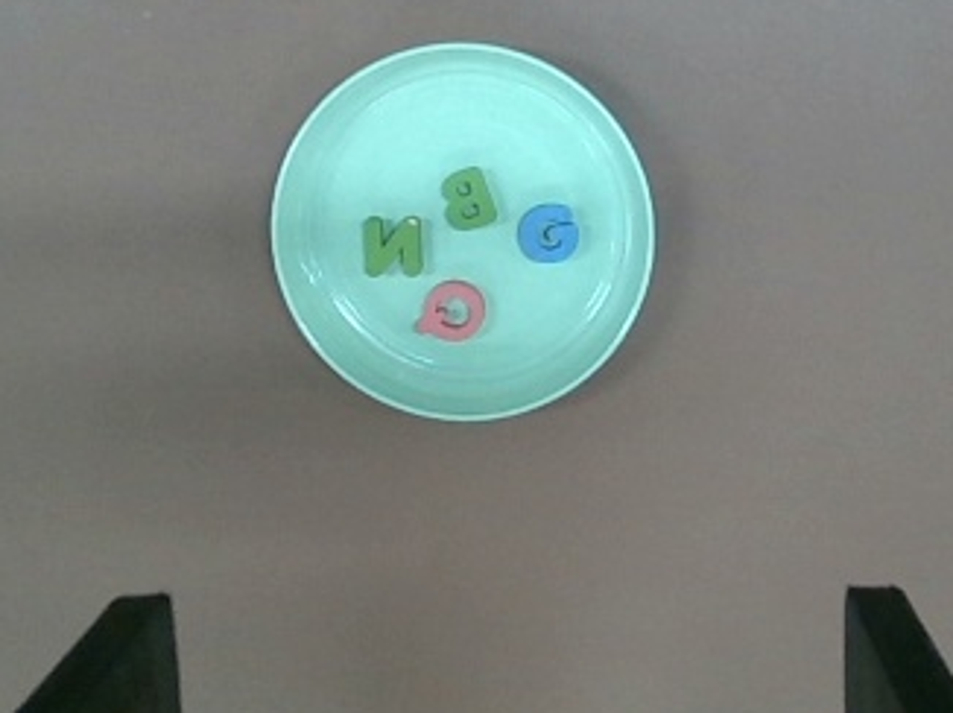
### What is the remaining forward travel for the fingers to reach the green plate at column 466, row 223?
17.4 in.

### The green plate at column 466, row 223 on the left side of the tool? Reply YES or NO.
YES.

